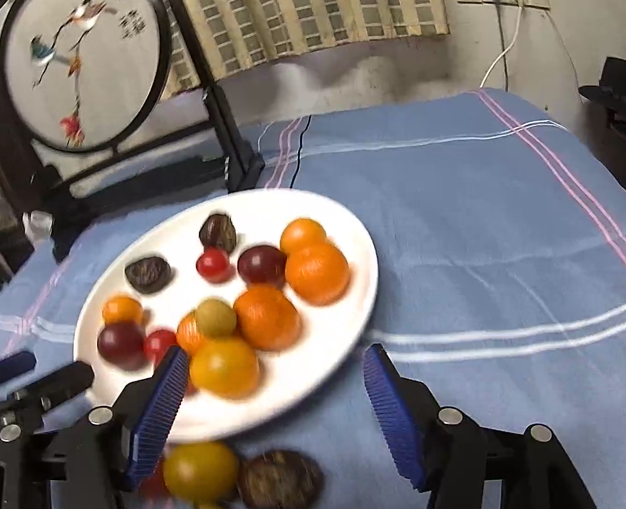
[request] For this image, determine the depth of pixel x=320, y=469.
1) 0.15 metres
2) 0.09 metres
[reply] 1
[request] In this image, which is closer: pixel x=32, y=458 or pixel x=353, y=167?
1) pixel x=353, y=167
2) pixel x=32, y=458
[reply] 2
[request] Which is the far one, pixel x=260, y=372 or pixel x=52, y=96?
1) pixel x=260, y=372
2) pixel x=52, y=96
[reply] 2
[request] How far is pixel x=32, y=458 located from pixel x=353, y=167?
1) 3.19 metres
2) 0.80 metres
3) 1.60 metres
4) 0.40 metres
[reply] 4
[request] What distance is there between pixel x=260, y=372 and pixel x=532, y=360?
1) 0.17 metres
2) 0.09 metres
[reply] 1
